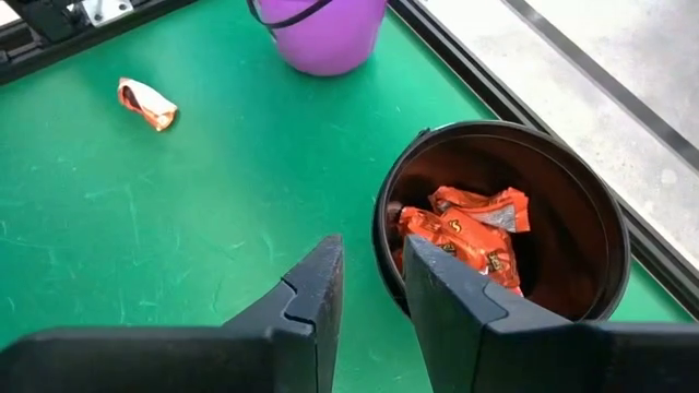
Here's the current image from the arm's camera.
Could you estimate how far the black cup at (573, 229) is from the camera, in centimeters? 25 cm, roughly.
What's the distance to the spot at pixel (54, 162) from the camera position, in centimeters? Looks like 37 cm.
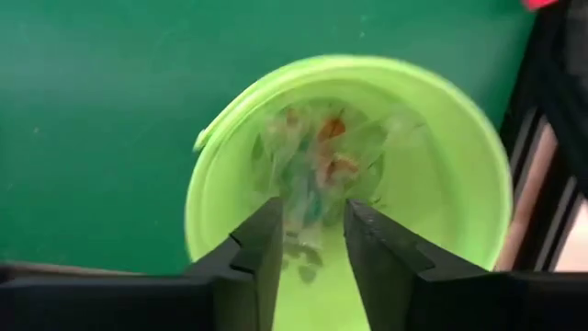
Could you estimate how far the green cup at (349, 184) is from the camera, in centimeters? 23 cm, roughly.
What's the distance to the spot at pixel (134, 220) from the camera position, in centimeters? Looks like 25 cm.
